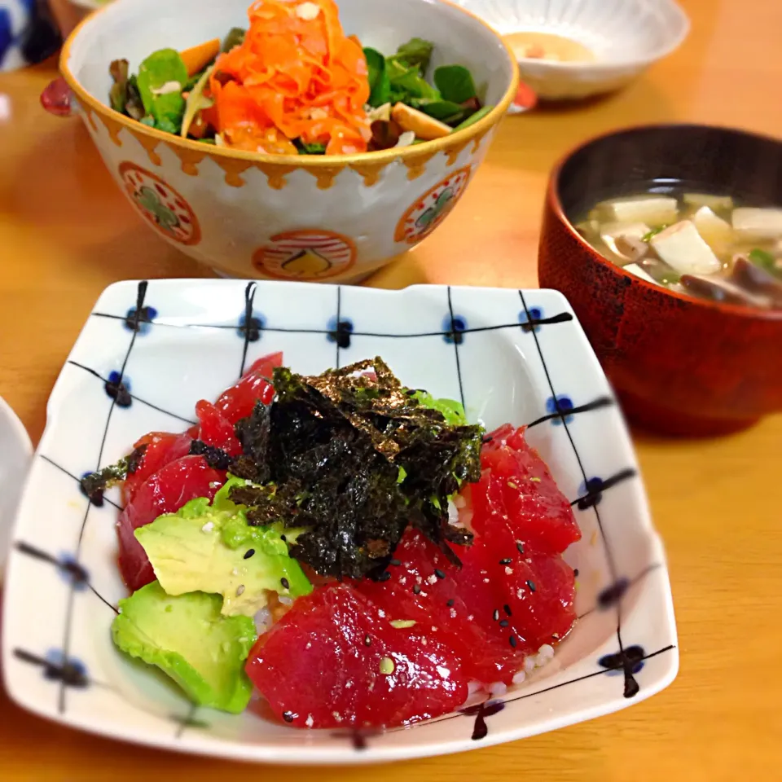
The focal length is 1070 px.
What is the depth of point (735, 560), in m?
0.346
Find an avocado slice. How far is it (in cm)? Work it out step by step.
Pixel: (222, 555)
Edges: (139, 527), (310, 584)
Size in pixels = sqrt((310 - 139)^2 + (584 - 527)^2) = 180 px
True size ≈ 5.2 cm
Distance from the camera = focal length * true size / size in pixels = 1070 * 5.2 / 180 = 30.9 cm
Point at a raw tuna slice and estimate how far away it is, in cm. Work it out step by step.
Pixel: (353, 665)
Edges: (252, 651), (467, 682)
Size in pixels = sqrt((467 - 252)^2 + (682 - 651)^2) = 217 px
True size ≈ 5.8 cm
Distance from the camera = focal length * true size / size in pixels = 1070 * 5.8 / 217 = 28.6 cm
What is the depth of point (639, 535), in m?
0.305
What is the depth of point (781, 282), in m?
0.307
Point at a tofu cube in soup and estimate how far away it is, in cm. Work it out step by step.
Pixel: (641, 210)
Edges: (599, 208), (678, 210)
Size in pixels = sqrt((678 - 599)^2 + (210 - 208)^2) = 79 px
True size ≈ 2.8 cm
Distance from the camera = focal length * true size / size in pixels = 1070 * 2.8 / 79 = 37.9 cm
